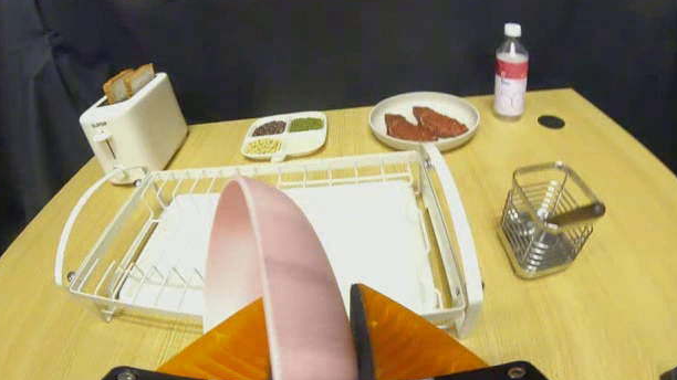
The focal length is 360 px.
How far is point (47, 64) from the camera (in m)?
0.790
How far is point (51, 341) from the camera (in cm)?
27.8
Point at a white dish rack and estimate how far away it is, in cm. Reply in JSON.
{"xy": [379, 212], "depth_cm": 43.9}
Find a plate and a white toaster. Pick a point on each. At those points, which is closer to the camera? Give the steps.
Plate: pixel (444, 102), depth ≈ 68.2 cm
White toaster: pixel (134, 129), depth ≈ 54.9 cm
Comparison: 54.9 < 68.2
Closer to the camera: white toaster
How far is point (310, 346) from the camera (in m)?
0.087
